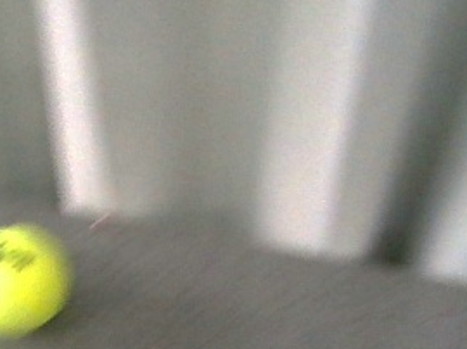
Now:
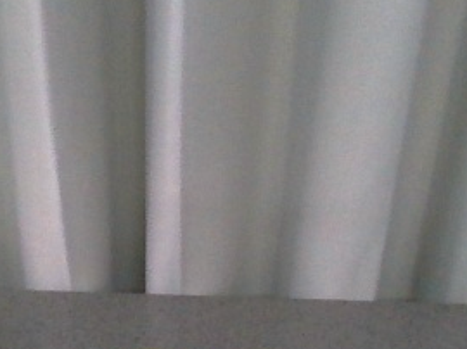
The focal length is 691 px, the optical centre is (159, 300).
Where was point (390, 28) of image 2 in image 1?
out of view
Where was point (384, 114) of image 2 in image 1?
out of view
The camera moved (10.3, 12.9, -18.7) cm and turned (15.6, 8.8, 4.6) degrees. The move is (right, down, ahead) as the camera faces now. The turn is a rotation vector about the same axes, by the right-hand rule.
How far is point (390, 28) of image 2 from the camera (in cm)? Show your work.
Match in image 1: out of view, so can't triangulate
Depth ≈ 56.3 cm
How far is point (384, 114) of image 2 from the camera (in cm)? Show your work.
Match in image 1: out of view, so can't triangulate
Depth ≈ 60.1 cm
